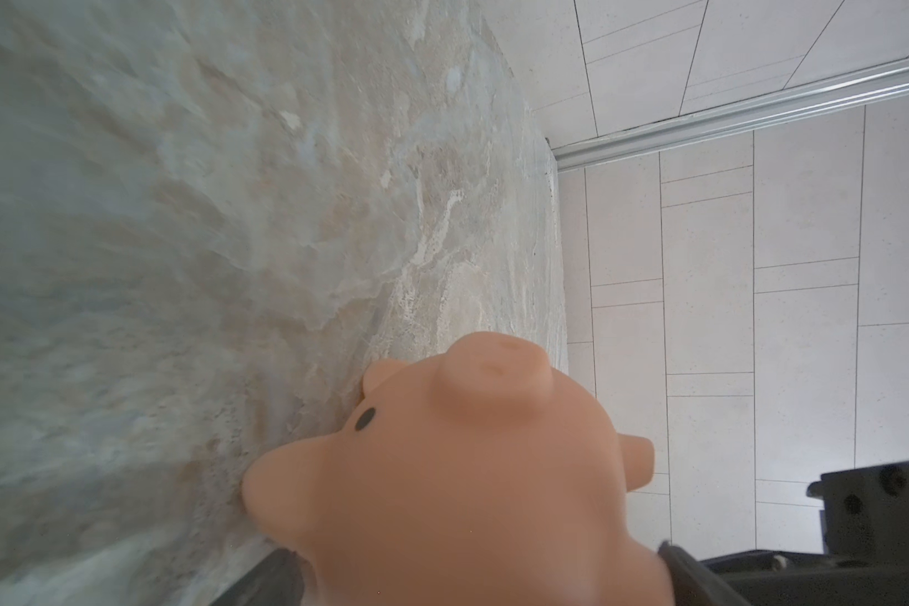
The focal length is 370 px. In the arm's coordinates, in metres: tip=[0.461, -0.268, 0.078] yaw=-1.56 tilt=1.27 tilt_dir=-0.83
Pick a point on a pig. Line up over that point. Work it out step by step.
Pig: at (479, 489)
Spot straight below the gripper: (299, 538)
Gap right in the image ≈ -0.023 m, ignoring height (the point only appears right of the landing spot because of the viewpoint)
Gap up in the image ≈ 0.018 m
Image right, in the arm's axes = (cos(yaw), sin(yaw)) = (cos(-1.56), sin(-1.56)) = (0.011, -1.000)
Image up, in the arm's axes = (-sin(yaw), cos(yaw)) = (1.000, 0.011)
Move = gap right × image right + gap up × image up = -0.023 × (0.011, -1.000) + 0.018 × (1.000, 0.011) = (0.018, 0.023) m
Target = tip + move = (0.461, -0.268) + (0.018, 0.023) = (0.479, -0.245) m
Distance to move = √(0.018² + 0.023²) = 0.029 m
Lined up to begin with (within 0.02 m)? 0.029 ≥ 0.02, so no
